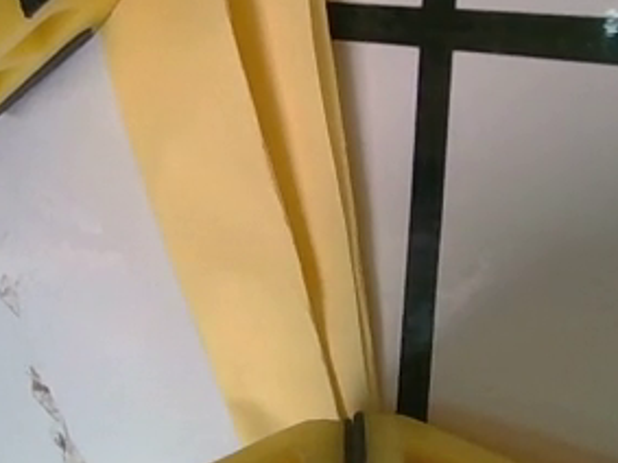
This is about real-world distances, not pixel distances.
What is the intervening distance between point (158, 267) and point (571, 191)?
6.2 centimetres

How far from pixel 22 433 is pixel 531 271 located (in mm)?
107

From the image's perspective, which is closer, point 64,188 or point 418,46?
point 418,46

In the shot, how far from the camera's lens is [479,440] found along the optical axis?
0.291 ft

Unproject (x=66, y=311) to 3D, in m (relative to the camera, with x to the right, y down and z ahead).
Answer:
(-0.038, 0.012, 0.138)

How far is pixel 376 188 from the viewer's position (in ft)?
0.30

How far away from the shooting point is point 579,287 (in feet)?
0.26

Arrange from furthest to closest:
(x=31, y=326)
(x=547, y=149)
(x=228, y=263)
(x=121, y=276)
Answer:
(x=31, y=326), (x=121, y=276), (x=228, y=263), (x=547, y=149)

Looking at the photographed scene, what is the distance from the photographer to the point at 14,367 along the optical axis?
153mm

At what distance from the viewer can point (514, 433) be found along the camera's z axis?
8.6 centimetres

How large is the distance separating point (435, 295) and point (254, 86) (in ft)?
0.10

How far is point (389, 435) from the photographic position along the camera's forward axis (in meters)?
0.09

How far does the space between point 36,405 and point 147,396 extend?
3.3cm

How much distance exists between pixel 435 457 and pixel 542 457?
0.035 ft

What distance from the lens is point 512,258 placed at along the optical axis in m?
0.08

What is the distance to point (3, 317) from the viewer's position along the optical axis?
15.3 centimetres

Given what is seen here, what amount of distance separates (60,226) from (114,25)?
3.7 centimetres

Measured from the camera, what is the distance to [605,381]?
0.256 ft

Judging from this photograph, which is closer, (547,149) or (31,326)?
(547,149)

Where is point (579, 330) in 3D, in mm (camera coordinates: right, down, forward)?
(25, 9, 79)

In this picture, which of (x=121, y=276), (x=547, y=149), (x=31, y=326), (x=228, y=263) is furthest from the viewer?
(x=31, y=326)

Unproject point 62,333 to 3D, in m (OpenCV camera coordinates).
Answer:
(-0.039, 0.016, 0.140)

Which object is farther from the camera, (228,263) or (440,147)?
(228,263)
